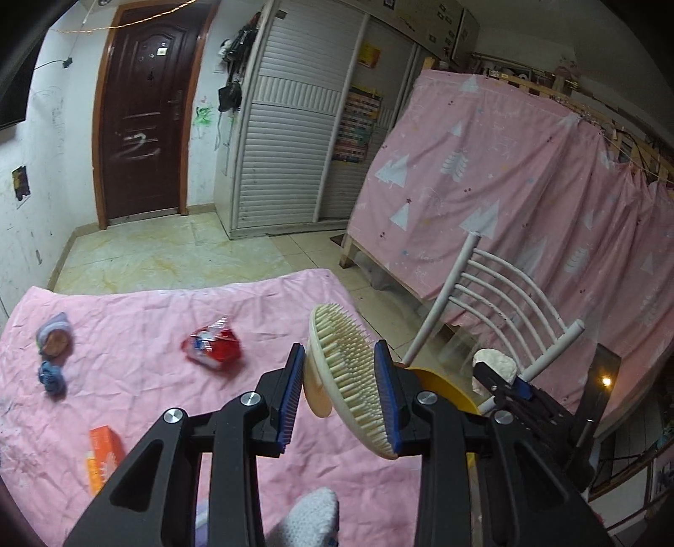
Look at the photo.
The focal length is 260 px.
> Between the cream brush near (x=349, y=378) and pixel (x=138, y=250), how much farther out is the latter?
1.38m.
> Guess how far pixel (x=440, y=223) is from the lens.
1.26m.
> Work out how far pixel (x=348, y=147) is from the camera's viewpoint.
1.95m.
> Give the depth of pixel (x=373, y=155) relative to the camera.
2.14m.
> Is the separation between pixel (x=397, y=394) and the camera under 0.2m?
Yes.
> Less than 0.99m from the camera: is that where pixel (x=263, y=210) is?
No.
